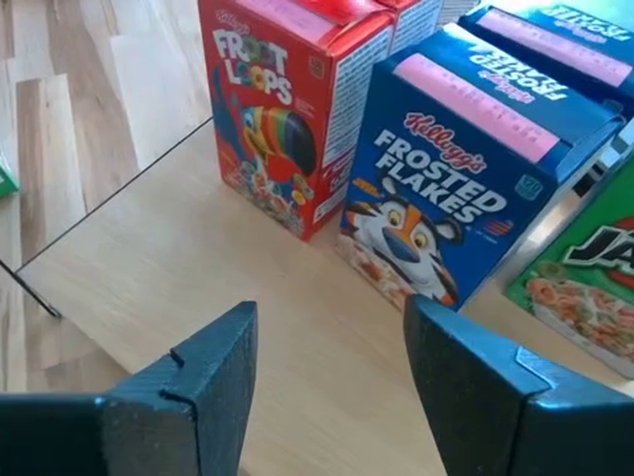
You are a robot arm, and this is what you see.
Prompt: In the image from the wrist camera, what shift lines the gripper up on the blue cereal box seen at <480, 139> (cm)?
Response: right 4.6; up 3.8

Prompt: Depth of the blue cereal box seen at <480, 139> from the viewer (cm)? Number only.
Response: 13.1

